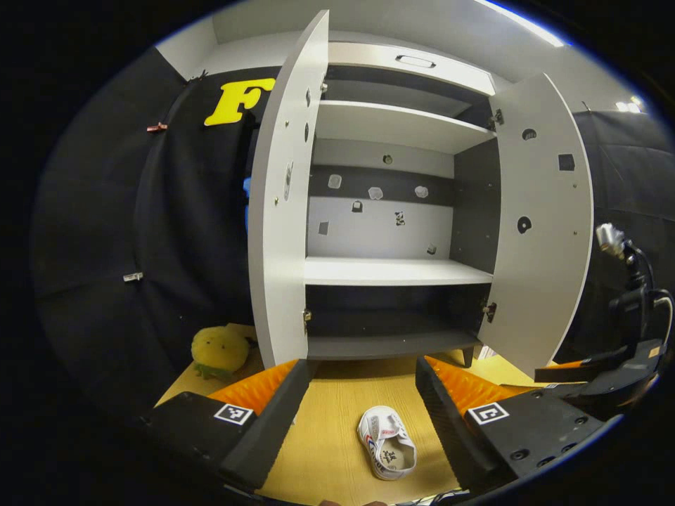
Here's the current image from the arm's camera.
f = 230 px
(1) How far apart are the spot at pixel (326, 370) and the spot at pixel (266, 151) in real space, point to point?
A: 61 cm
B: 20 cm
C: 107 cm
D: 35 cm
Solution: A: 61 cm
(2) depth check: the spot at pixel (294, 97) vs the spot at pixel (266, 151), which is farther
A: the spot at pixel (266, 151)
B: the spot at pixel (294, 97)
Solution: B: the spot at pixel (294, 97)
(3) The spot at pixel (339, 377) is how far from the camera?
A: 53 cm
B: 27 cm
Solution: A: 53 cm
